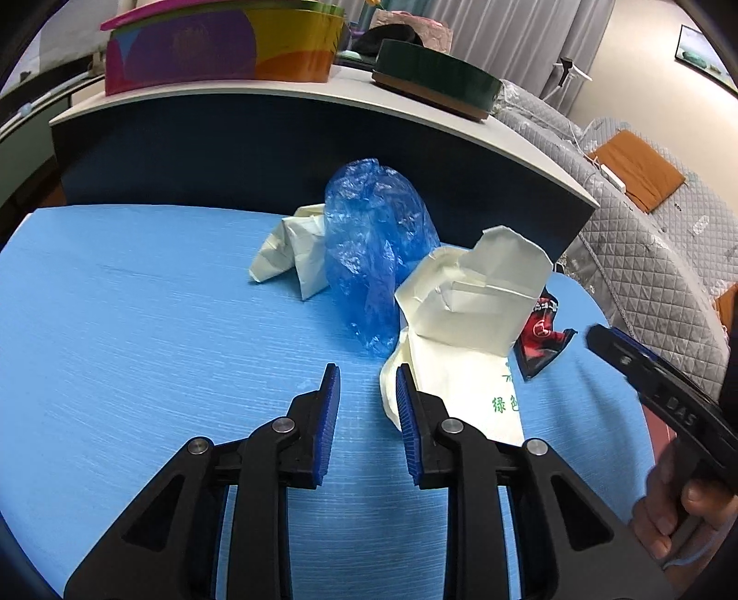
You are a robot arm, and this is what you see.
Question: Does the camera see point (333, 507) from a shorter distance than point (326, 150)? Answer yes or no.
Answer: Yes

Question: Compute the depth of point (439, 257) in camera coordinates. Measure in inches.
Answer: I'd estimate 5.9 in.

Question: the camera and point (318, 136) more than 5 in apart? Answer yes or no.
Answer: Yes

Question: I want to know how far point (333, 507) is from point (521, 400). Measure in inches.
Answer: Approximately 5.3 in.

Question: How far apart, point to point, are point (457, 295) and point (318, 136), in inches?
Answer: That's roughly 5.6 in.

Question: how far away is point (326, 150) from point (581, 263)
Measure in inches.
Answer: About 34.4 in apart.

